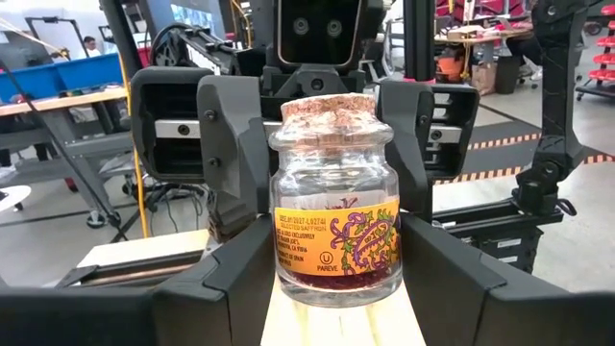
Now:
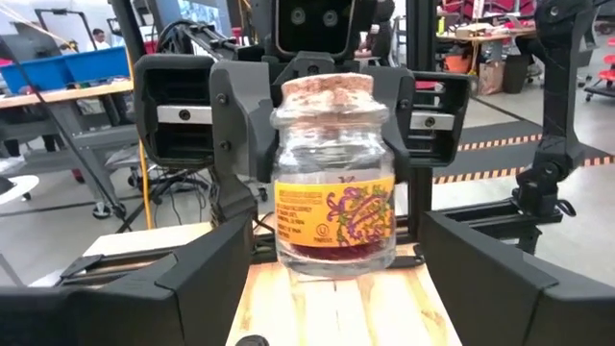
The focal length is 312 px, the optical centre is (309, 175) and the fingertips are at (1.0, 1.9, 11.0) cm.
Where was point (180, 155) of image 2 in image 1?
[179, 170]
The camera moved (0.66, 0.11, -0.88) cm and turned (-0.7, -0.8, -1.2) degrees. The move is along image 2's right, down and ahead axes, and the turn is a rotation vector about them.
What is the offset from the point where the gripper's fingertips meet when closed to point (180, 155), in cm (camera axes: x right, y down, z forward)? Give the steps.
In image 1: (179, 170)
Lens distortion: small
With the camera's turn undone = (179, 170) rotated by (0.7, 0.8, 1.2) degrees = (184, 164)
Shift in y = 164 − 155 = 9 px, too small to triangulate
Estimated depth ≈ 18.2 cm
Right of the camera = (x − centre x) × depth ÷ focal length = (180 − 309) × 18.2 ÷ 312 = -7.5 cm
Down from the camera = (y − centre y) × depth ÷ focal length = (155 − 175) × 18.2 ÷ 312 = -1.2 cm
From the fingertips = (right, down, depth) − fingertips = (-7.5, -1.2, 18.2) − (1.0, 1.9, 11.0) = (-8.5, -3.1, 7.2) cm
Would closing now pinch that exact spot? no
